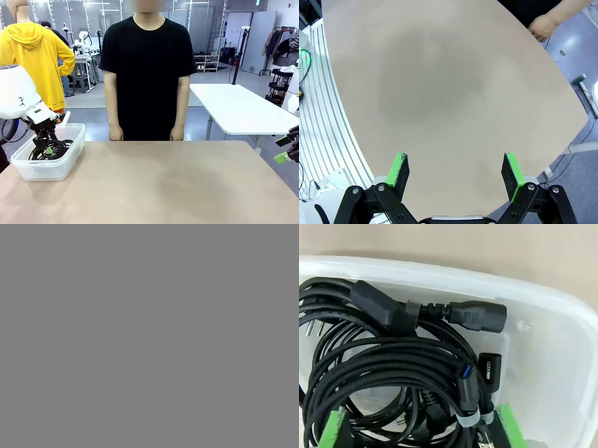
(1) How far back from the lens is pixel column 386, row 436, in centimeters?
Solution: 26.3 cm
(2) Find the distance between pixel column 395, row 407 and the camera. Use centimeters.
Solution: 23.2 cm
(3) What distance separates pixel column 514, row 247 from pixel column 395, row 407, in centimeters?
Solution: 17.2 cm
(4) At what distance from the camera does pixel column 301, row 367 appear, in centimeters?
Solution: 28.3 cm
(5) how far apart pixel column 547, row 318 and pixel column 394, row 305
Use centimeters.
Solution: 14.6 cm
